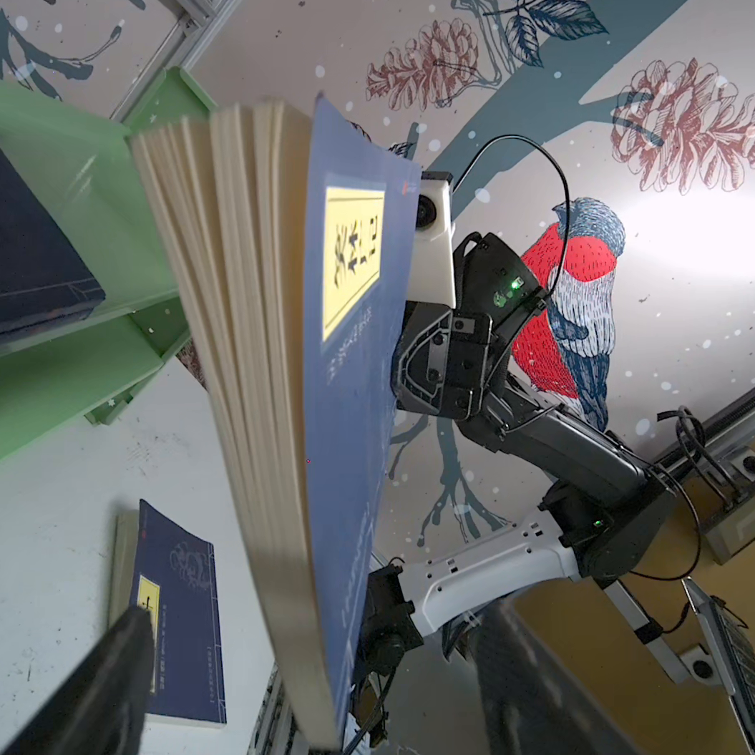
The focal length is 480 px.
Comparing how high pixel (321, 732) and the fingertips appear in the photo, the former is lower.
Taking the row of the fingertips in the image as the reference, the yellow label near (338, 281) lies above it.
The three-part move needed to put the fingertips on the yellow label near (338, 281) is 0.7 cm to the right, 5.2 cm up and 4.1 cm forward.
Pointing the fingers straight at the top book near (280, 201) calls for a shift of 0.4 cm to the left and 7.2 cm up.
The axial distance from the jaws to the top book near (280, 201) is 2.2 cm.
